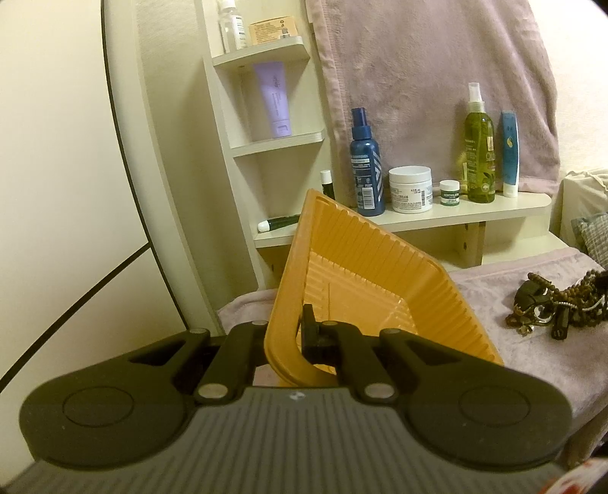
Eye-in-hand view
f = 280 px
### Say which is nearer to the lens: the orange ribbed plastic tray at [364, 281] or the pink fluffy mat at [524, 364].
pink fluffy mat

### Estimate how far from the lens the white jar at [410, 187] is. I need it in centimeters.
36.3

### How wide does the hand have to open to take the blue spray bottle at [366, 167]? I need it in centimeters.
4.0

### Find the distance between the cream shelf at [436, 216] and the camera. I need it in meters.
0.357

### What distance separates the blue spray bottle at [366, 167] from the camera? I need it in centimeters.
36.9

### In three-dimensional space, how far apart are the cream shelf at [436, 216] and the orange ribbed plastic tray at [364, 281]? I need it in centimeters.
13.6

